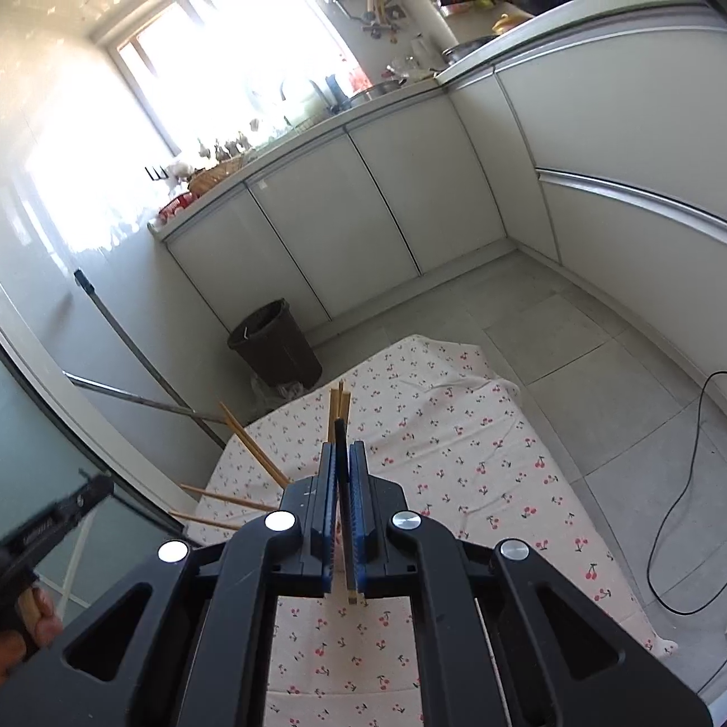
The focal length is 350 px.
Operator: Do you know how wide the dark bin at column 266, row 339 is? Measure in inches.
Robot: 8.6 inches
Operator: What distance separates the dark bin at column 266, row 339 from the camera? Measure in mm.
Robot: I'd estimate 1113 millimetres.
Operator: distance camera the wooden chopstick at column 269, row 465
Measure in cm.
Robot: Estimated at 38.0 centimetres.
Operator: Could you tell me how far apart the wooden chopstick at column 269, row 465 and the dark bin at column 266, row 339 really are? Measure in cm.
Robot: Just about 78.0 centimetres.
